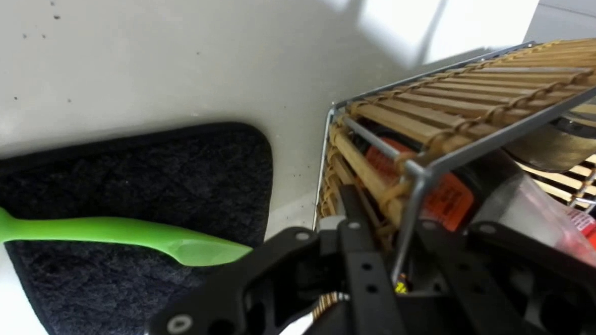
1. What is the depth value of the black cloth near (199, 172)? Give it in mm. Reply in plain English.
The black cloth near (199, 172) is at a depth of 223mm.
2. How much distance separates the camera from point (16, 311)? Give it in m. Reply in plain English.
The depth of point (16, 311) is 0.208m.
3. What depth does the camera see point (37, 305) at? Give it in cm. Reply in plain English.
From the lens, point (37, 305) is about 20.6cm away.
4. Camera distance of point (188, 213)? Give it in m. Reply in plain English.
From the viewpoint of this photo, point (188, 213) is 0.234m away.
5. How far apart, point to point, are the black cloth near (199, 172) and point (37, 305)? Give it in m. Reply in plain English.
As the crow flies, the black cloth near (199, 172) to point (37, 305) is 0.114m.
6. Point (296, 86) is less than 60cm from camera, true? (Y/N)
Y
